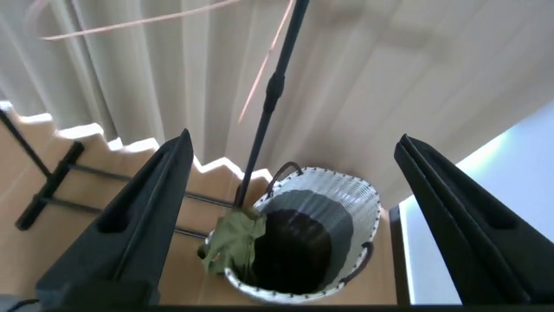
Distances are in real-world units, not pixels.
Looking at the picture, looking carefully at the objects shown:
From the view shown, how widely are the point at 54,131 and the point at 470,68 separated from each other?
1514 millimetres

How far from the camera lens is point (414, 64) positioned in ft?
2.670

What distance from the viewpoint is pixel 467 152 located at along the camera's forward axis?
1.012m

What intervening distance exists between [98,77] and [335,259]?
1.004 metres

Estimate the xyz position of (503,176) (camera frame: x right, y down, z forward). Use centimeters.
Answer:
(71.9, 6.0, 88.8)

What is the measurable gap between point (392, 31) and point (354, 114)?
331mm

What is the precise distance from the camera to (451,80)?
2.767 feet

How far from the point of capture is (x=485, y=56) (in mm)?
758

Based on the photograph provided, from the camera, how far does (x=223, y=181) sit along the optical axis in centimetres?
121.3

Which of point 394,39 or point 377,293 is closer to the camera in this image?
point 394,39

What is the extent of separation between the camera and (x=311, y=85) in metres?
0.922

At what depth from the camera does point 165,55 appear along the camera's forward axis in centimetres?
84.8

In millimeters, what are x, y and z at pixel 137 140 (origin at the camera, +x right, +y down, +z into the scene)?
(-603, -72, 1202)

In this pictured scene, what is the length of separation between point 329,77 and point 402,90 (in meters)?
0.240

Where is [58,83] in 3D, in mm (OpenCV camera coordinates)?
(-754, -254, 952)

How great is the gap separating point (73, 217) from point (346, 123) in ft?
3.490

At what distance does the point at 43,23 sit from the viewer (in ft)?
2.512

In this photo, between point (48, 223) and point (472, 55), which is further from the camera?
point (48, 223)

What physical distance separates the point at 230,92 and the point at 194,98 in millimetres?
139

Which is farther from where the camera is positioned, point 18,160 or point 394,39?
point 18,160

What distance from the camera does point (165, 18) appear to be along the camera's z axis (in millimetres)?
742
